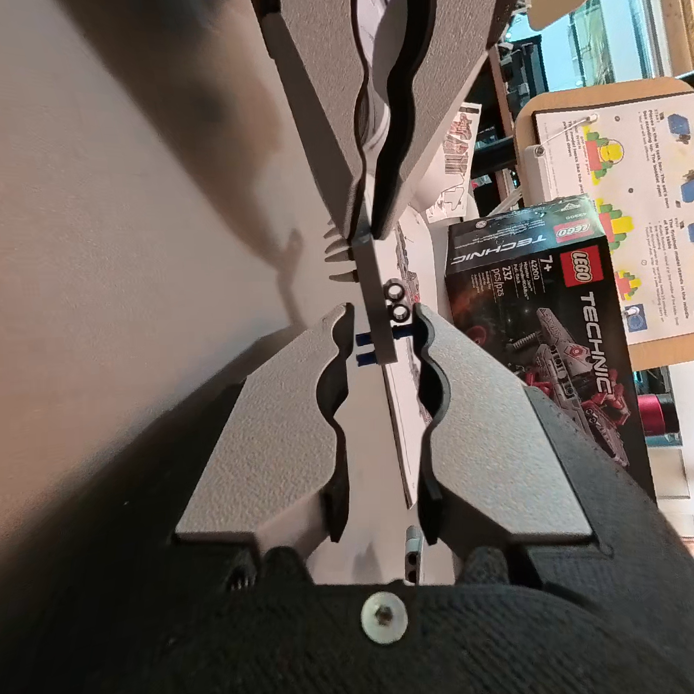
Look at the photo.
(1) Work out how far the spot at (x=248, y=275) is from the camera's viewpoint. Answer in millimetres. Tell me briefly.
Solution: 135mm from the camera.
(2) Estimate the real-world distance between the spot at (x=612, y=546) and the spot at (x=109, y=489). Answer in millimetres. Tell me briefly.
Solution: Roughly 94mm in a straight line.
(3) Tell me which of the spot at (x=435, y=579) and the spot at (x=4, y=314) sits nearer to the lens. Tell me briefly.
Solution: The spot at (x=4, y=314), I think.
